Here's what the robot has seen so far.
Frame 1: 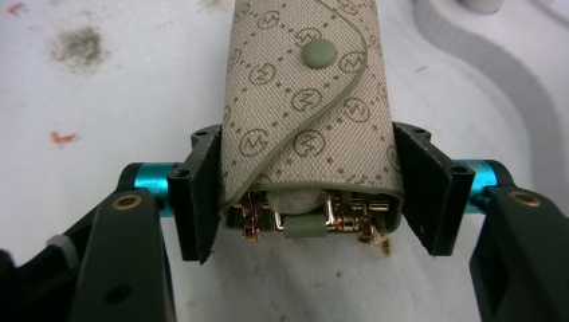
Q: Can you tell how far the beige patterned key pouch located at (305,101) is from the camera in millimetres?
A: around 86 millimeters
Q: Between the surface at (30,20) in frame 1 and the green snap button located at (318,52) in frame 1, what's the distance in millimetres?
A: around 172 millimeters
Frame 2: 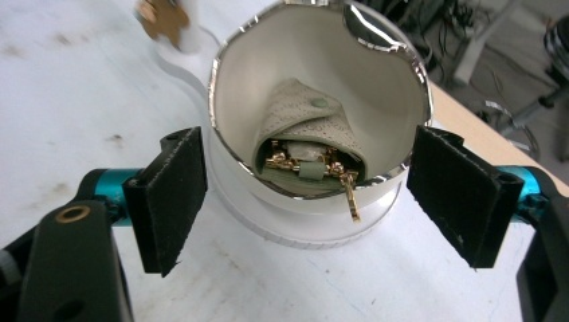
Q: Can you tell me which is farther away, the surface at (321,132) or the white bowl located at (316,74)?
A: the white bowl located at (316,74)
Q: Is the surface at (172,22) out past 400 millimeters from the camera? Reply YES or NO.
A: NO
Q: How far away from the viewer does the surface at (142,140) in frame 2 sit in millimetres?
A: around 229 millimeters
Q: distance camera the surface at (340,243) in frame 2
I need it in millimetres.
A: around 218 millimeters
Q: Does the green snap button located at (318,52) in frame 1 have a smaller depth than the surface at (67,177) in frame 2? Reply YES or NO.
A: YES
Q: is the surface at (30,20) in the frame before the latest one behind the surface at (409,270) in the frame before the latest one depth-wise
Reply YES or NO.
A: YES
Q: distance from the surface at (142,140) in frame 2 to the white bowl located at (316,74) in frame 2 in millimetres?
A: around 143 millimeters
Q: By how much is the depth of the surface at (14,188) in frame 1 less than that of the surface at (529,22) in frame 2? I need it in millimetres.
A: 1580 millimeters
